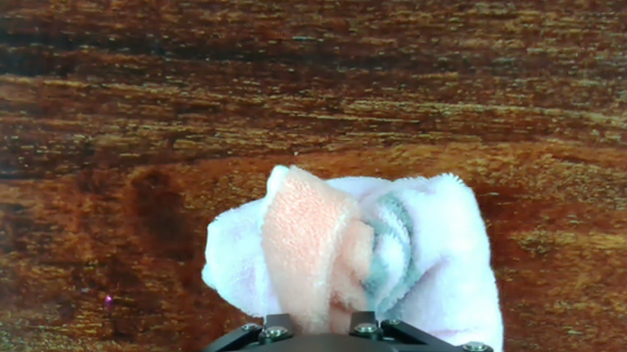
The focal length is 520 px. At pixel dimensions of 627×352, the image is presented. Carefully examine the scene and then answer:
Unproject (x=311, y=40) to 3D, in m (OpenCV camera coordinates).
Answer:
(-0.001, -0.074, 0.286)

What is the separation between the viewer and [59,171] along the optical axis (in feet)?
0.958

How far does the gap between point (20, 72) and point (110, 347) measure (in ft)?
0.528

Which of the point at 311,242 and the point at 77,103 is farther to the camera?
the point at 77,103

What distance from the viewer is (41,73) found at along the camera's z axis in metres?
0.292

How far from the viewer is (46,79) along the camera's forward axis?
29.2 cm

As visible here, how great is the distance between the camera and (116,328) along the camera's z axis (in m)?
0.291

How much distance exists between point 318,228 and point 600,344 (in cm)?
20.6

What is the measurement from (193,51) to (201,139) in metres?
0.049

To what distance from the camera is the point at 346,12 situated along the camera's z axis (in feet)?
0.936

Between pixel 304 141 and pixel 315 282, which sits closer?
pixel 315 282

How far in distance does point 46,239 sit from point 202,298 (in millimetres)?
93

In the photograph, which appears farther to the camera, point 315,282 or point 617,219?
point 617,219

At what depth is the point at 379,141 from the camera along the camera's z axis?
0.285 m

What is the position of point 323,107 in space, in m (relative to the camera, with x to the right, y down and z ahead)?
(0.005, -0.038, 0.286)

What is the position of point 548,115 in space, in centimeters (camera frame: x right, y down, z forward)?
(12.8, -3.3, 28.2)

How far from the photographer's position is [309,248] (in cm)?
16.9

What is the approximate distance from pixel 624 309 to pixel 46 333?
12.65 inches

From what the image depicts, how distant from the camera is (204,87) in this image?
0.289 m

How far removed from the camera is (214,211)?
0.289m

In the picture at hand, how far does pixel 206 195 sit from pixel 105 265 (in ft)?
0.225
